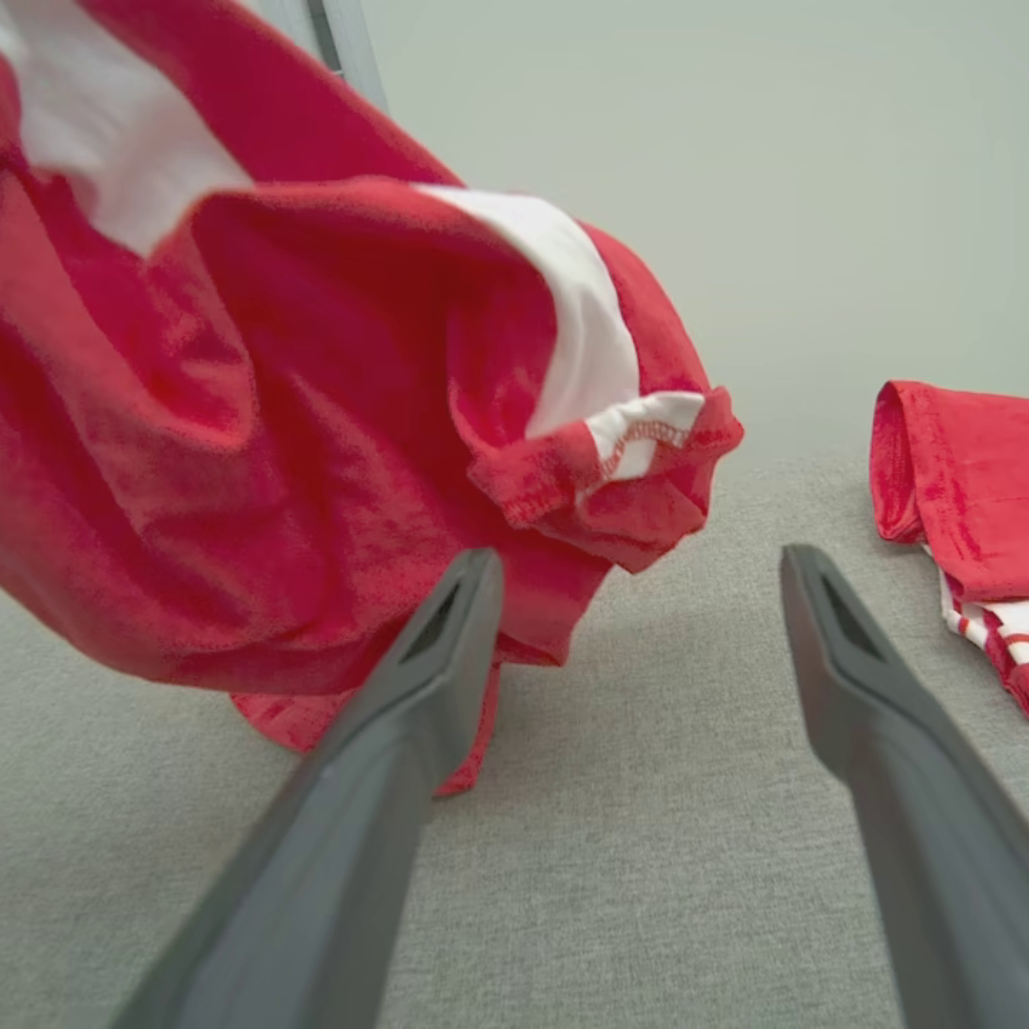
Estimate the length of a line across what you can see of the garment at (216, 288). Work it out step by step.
Real size ≈ 14.6 cm
Edges: (21, 601), (343, 86)
Size in the image = √((343 - 21)² + (601 - 86)²) = 607 px
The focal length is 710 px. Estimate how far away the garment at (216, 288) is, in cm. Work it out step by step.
Depth = focal length × real size / size in the image = 710 × 14.6 / 607 = 17.1 cm
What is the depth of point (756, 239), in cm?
70.1
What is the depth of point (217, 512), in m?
0.168
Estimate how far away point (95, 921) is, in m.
0.239
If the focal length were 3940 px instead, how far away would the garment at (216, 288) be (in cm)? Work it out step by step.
Depth = focal length × real size / size in the image = 3940 × 14.6 / 607 = 94.8 cm
